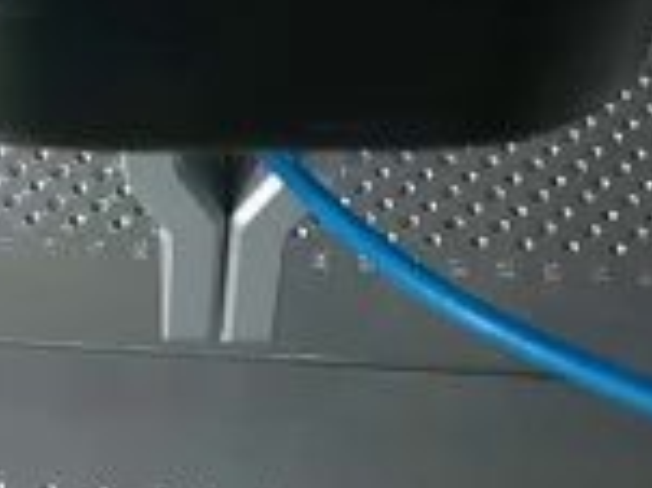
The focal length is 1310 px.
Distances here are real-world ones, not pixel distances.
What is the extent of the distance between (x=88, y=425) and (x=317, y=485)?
9.2cm

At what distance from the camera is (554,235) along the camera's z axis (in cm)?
61.1

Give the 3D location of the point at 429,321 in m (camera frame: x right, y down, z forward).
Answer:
(0.043, 0.033, 0.569)

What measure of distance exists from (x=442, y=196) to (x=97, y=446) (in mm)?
207

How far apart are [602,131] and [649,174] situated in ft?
0.108

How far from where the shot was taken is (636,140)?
65.8 centimetres

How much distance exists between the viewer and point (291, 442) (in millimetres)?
519

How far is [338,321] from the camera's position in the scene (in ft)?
1.845

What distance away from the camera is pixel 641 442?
0.543m

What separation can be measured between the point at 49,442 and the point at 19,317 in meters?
0.064

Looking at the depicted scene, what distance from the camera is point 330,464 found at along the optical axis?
1.688ft

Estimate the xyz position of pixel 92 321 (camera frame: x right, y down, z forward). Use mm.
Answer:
(-97, 33, 544)

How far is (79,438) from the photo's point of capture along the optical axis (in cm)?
50.5

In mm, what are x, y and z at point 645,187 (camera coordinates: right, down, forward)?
(145, -26, 638)

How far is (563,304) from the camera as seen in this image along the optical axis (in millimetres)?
585

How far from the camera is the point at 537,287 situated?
589 millimetres
